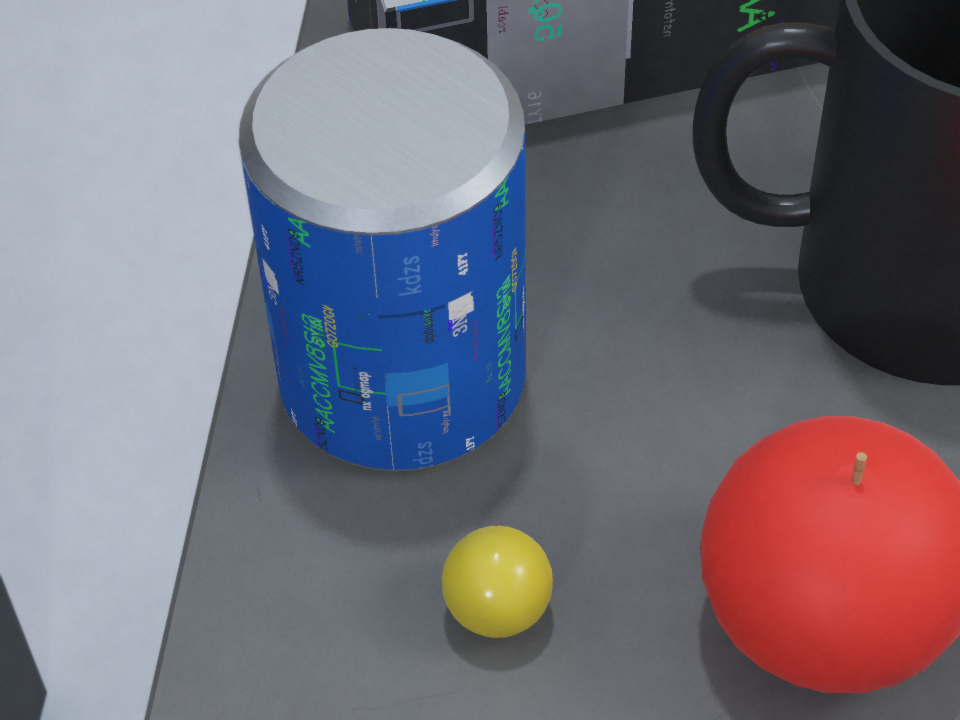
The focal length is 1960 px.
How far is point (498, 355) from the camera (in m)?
0.545
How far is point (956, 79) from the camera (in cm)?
59.9
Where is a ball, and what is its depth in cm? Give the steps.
Location: (497, 581)
Opposite edges: (497, 526), (497, 637)
Size in pixels = 637 - 526 = 111 px
Physical size ≈ 2.9 cm
Distance = focal length · physical size / size in pixels = 1960 · 2.9 / 111 = 51.2 cm
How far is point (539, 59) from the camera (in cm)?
63.4
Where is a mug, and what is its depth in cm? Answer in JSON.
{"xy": [865, 178], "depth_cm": 54.0}
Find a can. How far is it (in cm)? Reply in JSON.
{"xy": [391, 244], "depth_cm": 48.8}
